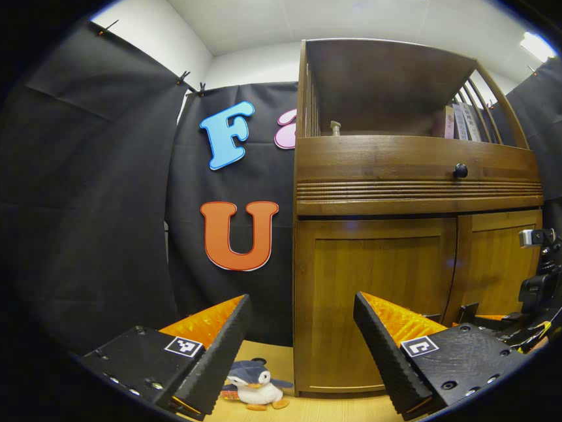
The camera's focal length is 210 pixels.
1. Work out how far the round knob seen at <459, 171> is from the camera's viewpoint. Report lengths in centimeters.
Roughly 22.9 centimeters.
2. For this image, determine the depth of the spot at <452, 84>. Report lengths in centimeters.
39.4 centimeters.
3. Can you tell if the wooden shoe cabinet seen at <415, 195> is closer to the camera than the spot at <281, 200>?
yes
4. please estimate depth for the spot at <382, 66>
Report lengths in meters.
It's roughly 0.433 meters from the lens.
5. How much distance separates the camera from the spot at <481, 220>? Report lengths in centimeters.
22.2 centimeters from the camera.
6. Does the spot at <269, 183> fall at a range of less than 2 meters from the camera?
yes
